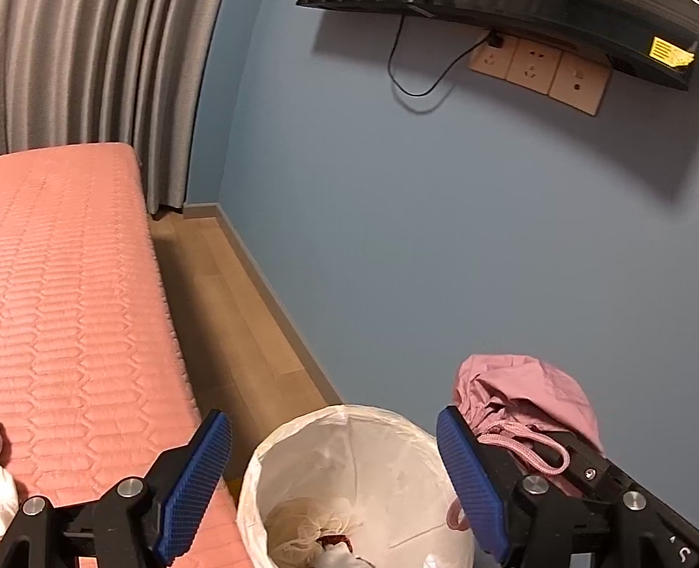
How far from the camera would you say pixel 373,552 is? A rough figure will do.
41 cm.
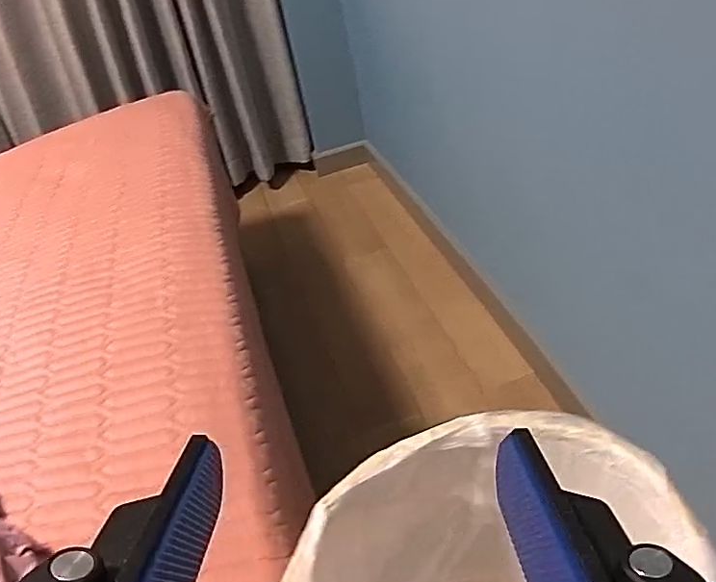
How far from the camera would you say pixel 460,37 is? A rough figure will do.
93 cm.
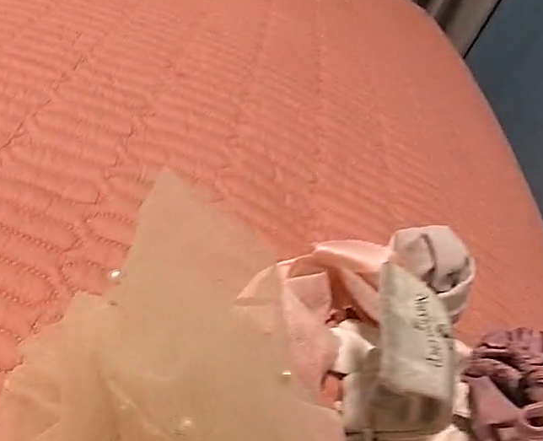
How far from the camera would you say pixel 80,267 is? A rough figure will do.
23 cm.
